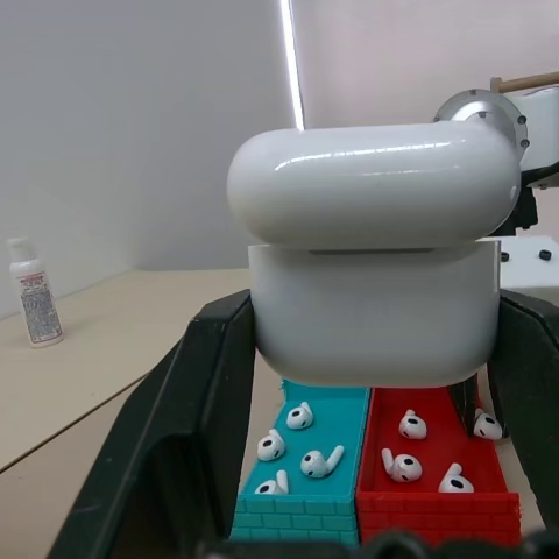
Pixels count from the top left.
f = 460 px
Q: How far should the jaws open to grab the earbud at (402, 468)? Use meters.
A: 0.015 m
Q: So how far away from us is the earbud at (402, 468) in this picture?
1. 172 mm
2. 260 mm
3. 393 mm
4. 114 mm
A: 2. 260 mm
